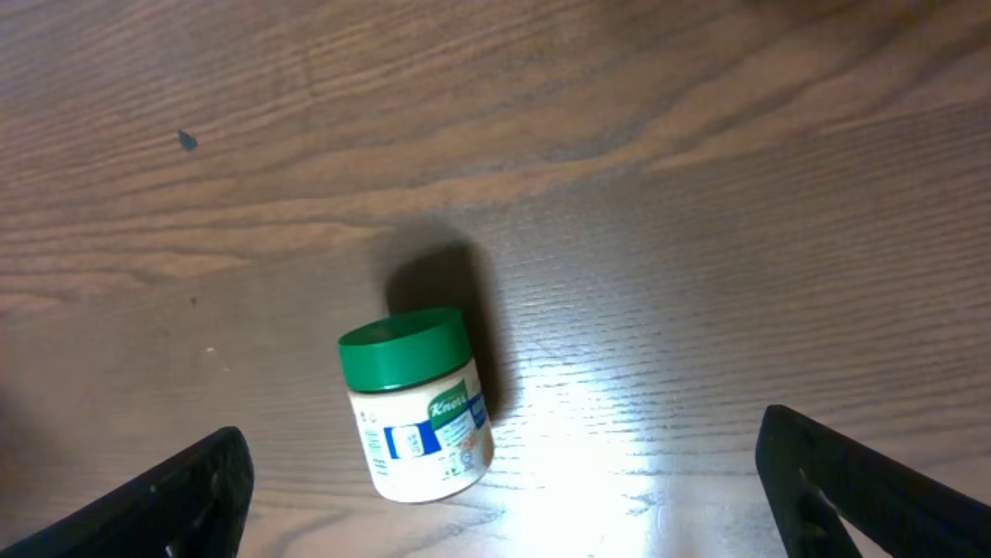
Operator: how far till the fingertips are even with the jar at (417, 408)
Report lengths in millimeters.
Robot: 112mm
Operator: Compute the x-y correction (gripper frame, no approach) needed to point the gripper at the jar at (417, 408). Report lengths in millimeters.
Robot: 34mm to the left; 79mm down
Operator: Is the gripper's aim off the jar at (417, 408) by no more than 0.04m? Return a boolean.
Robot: false
